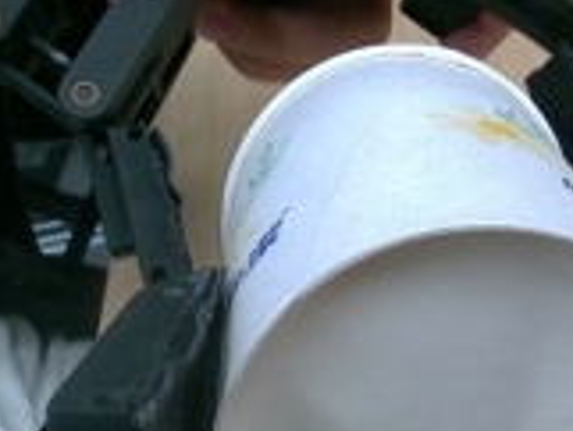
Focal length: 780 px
Input: Compute the depth difference, the surface at (233, 30) minus the surface at (375, 62).
Output: Around 70 millimetres.
Input: Need depth of the surface at (108, 154) from the camera.
Output: Around 153 millimetres.
Input: Measure the straight-line distance from the surface at (332, 126) to the surface at (375, 62).
Output: Around 31 millimetres.
Input: What's the camera's distance to the surface at (332, 126)?
Output: Around 104 millimetres.
Input: Which of the two, the surface at (133, 368) or the surface at (12, 151), is further from the camera?
Output: The surface at (12, 151).
Input: How far into the scene is the surface at (282, 268), counting from the camera?
Output: Around 80 millimetres.
